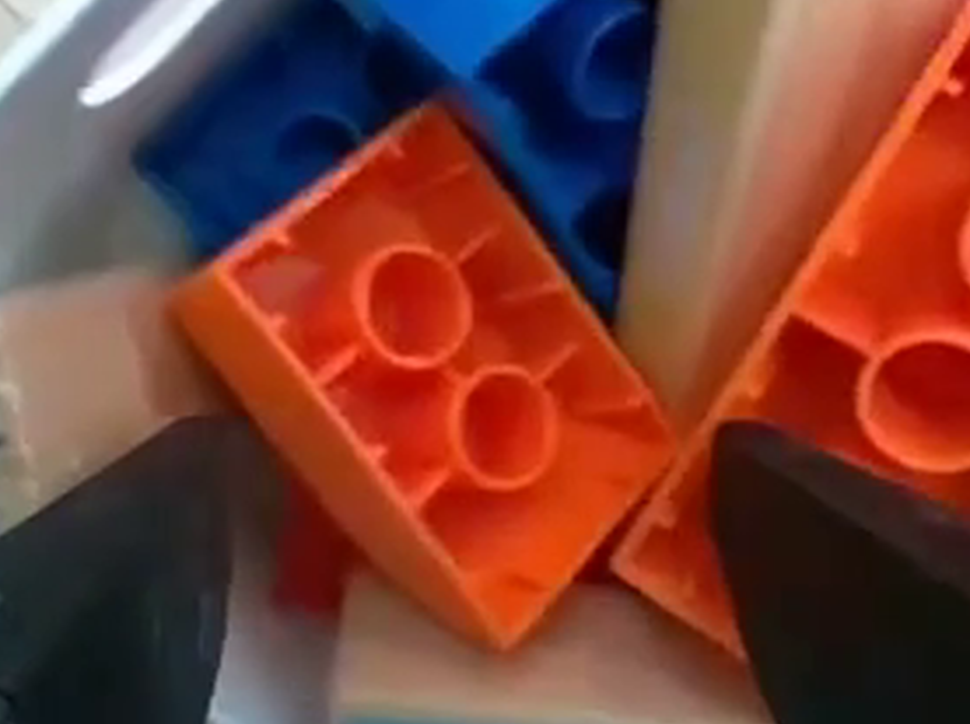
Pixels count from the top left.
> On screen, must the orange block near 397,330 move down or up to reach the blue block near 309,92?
up
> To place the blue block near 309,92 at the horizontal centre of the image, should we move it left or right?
right
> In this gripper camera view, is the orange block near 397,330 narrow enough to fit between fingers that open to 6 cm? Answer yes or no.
yes
